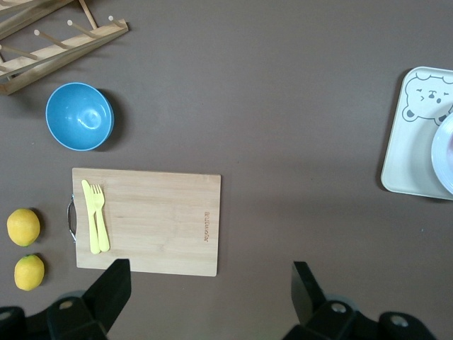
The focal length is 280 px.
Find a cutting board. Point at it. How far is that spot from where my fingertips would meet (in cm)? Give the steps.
Where the fingertips would meet: pixel (211, 276), depth ~ 16.4 cm
Cutting board: pixel (161, 215), depth ~ 61.2 cm
Forward = object depth - fingertip depth = 61.2 - 16.4 = 44.8 cm
Right of the fingertips ~ -14.1 cm
Down from the fingertips ~ 3.3 cm
Distance = sqrt(forward**2 + right**2 + down**2) = sqrt(44.8**2 + (-14.1)**2 + 3.3**2) = 47.1 cm
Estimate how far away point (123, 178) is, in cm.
60.0
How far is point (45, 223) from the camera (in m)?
0.63
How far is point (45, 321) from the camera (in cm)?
10.0
